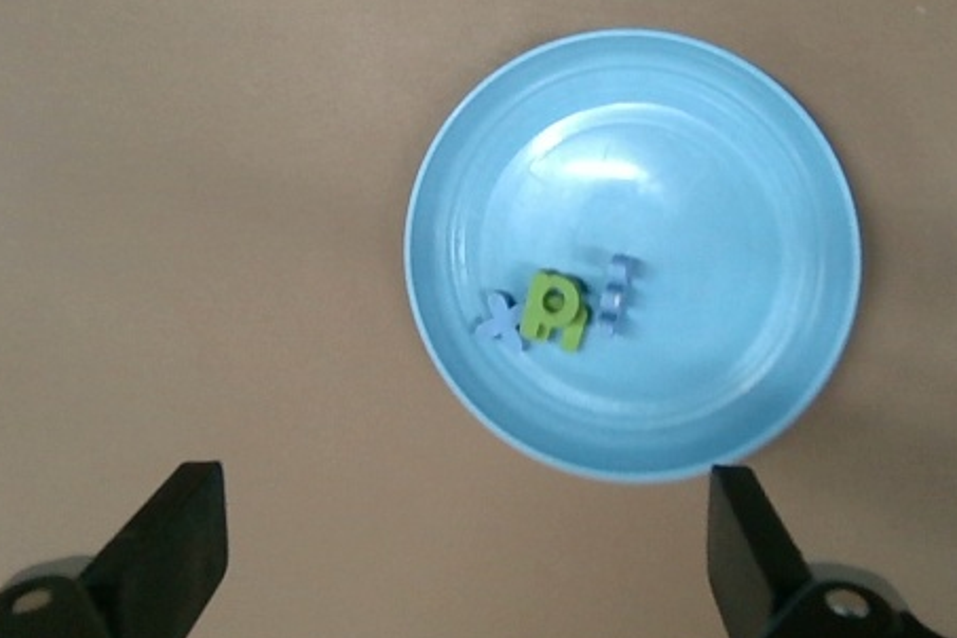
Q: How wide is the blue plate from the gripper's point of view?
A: about 199 mm
